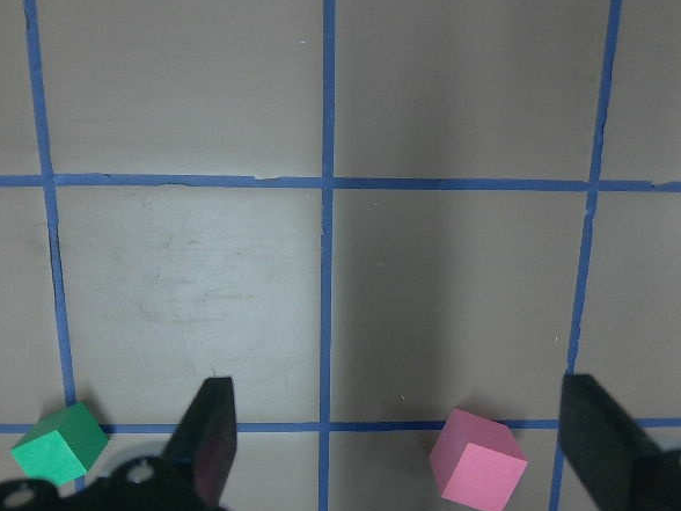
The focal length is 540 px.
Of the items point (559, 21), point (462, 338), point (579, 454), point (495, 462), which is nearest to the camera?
point (579, 454)

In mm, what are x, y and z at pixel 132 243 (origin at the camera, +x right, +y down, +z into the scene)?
(-181, -10, 479)

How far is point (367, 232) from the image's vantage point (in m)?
0.481

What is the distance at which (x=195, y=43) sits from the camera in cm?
44.1

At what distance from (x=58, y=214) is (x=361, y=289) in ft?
0.885

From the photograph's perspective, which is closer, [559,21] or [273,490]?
[559,21]

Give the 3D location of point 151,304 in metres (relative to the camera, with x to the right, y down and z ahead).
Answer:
(-0.170, 0.044, 0.492)

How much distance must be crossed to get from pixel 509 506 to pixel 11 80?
0.604 metres

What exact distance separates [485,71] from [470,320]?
8.73 inches

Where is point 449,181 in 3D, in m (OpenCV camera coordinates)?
(0.096, -0.065, 0.472)

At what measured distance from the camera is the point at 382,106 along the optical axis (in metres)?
0.456

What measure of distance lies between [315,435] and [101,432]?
0.200m

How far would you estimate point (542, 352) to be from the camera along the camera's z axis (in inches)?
20.21

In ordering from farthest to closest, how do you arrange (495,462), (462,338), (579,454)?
1. (462,338)
2. (495,462)
3. (579,454)

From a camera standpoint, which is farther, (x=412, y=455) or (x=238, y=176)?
(x=412, y=455)

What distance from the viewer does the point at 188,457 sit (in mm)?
110

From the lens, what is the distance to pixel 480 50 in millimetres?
447

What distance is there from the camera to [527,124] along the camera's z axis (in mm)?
462

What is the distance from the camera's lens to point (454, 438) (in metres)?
0.497

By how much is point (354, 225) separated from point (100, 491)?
1.287 feet

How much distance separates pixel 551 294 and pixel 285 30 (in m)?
0.331

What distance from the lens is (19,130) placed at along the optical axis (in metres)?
0.454

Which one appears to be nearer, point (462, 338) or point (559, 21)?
point (559, 21)
